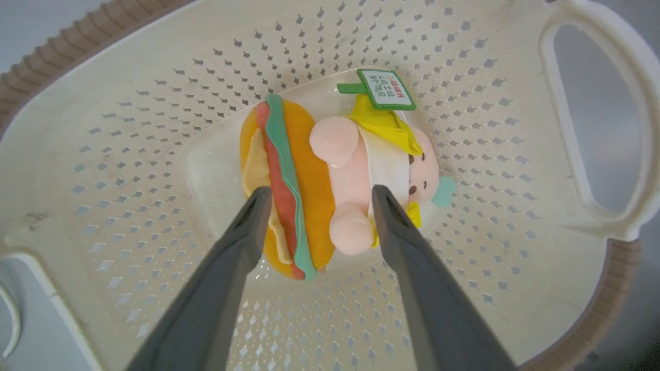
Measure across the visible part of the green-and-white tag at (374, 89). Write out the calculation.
Actual span ≈ 5.9 cm
Edge pixels: (337, 86), (408, 92)
Span in the image = √((408 - 337)² + (92 - 86)²) = 71 px
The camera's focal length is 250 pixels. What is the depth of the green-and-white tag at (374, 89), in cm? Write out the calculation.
Distance from the camera = focal length × actual span / span in the image = 250 × 5.9 / 71 = 20.8 cm
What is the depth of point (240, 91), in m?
0.203
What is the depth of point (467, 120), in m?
0.181
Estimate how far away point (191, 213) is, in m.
0.255
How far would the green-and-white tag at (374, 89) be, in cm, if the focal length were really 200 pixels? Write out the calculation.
Distance from the camera = focal length × actual span / span in the image = 200 × 5.9 / 71 = 16.6 cm
